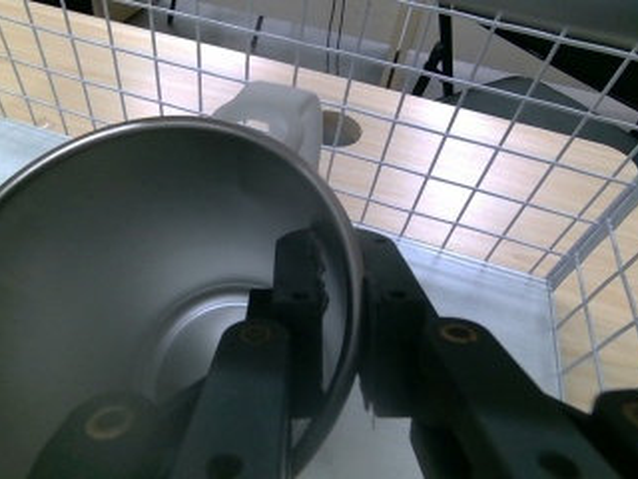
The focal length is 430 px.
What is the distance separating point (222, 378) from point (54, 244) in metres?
0.094

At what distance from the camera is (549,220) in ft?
1.001

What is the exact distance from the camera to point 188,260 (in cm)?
16.3

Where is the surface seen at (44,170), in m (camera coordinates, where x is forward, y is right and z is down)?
(0.111, -0.073, -0.018)

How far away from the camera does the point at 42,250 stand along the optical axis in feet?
0.398

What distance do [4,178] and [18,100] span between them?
0.102m

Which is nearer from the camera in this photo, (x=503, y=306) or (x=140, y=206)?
(x=140, y=206)

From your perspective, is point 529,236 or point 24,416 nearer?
point 24,416

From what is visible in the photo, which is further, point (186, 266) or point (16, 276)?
point (186, 266)

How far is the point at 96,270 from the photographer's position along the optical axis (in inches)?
5.57

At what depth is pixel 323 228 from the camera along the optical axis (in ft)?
0.347

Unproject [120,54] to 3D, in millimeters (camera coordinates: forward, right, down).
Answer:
(372, -176, -164)

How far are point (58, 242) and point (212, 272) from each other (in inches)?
2.26

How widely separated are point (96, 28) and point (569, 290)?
1.461ft

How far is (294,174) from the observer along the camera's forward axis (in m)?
0.107

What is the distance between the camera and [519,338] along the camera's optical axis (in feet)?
0.735

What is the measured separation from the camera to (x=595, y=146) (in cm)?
38.1

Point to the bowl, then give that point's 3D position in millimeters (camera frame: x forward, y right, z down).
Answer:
(100, 300), at (146, -76, 21)
